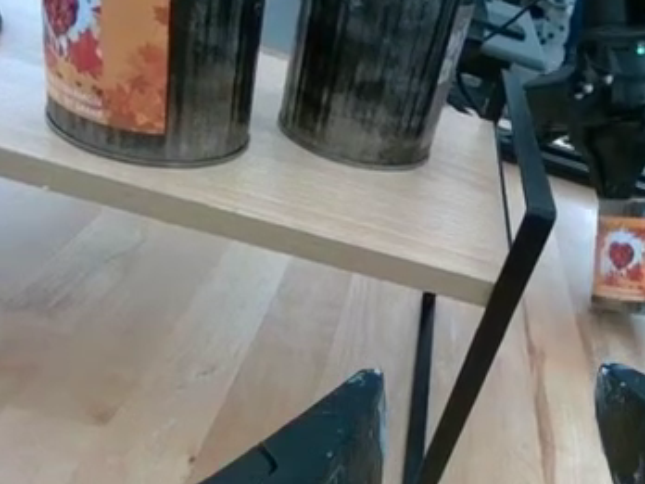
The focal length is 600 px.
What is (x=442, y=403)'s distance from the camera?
0.358 meters

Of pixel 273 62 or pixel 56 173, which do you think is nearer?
pixel 56 173

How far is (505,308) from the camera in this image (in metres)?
0.212

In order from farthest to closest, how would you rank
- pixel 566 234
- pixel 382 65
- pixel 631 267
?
pixel 566 234, pixel 631 267, pixel 382 65

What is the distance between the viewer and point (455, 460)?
0.322 m

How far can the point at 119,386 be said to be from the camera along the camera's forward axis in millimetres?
333

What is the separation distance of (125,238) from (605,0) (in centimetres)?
38.7

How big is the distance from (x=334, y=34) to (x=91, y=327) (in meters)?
0.222

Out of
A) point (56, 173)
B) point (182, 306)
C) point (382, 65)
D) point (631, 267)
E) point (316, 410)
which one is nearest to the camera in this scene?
point (316, 410)

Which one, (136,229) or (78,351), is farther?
(136,229)

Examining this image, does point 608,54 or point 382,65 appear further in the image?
point 608,54

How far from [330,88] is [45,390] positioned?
20.8cm

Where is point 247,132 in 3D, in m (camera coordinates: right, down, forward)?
(-0.030, -0.046, 0.266)

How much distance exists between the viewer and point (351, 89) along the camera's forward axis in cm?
25.8

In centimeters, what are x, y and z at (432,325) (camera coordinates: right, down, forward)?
(7.9, 6.0, 42.3)

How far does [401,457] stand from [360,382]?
24.4cm

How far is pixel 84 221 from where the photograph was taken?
1.500 ft

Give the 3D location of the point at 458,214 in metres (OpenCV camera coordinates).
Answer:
(0.058, -0.012, 0.252)

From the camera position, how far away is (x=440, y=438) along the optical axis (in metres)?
0.254

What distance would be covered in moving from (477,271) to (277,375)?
179 mm

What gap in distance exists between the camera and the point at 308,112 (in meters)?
0.273

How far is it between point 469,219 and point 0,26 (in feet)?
0.786

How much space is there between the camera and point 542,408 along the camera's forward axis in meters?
0.368
